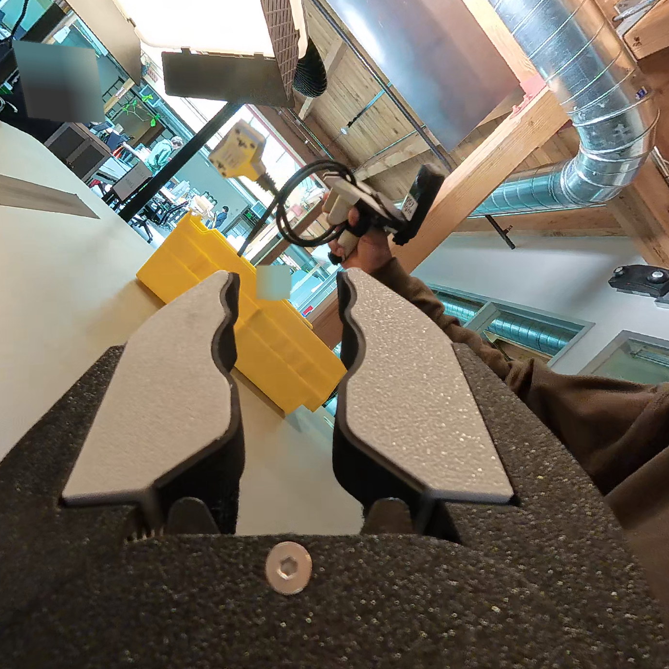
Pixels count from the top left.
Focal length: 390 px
camera-to-surface at (x=334, y=39) distance: 12 feet.
depth at the surface at (x=133, y=322): 1 foot.
farthest of the surface at (x=625, y=284) and the surface at (x=77, y=283): The surface at (x=625, y=284).
depth of the surface at (x=528, y=5): 5 feet.
depth diff the surface at (x=664, y=134) - the surface at (x=90, y=508): 7 feet.
